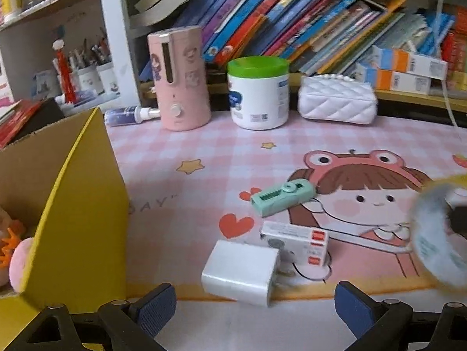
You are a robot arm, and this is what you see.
Does nudging the green lid on its right side, as the camera sees it, move it farther or closer, relative to the white quilted purse?
=> farther
Of left or right, which half of the picture contains the white quilted purse?
=> right
Tapping the yellow cardboard box at x=73, y=220 on its right edge sends it which way, away from the centre or toward the centre of the image?
=> away from the centre
For a grab at the centre of this view, which way should the robot correct to get the yellow cardboard box at x=73, y=220, left or right?
=> left
If I tell someone to run a cable straight from the camera to one object, which needs less cable, the white charger block at x=241, y=277 or the white quilted purse?
=> the white charger block
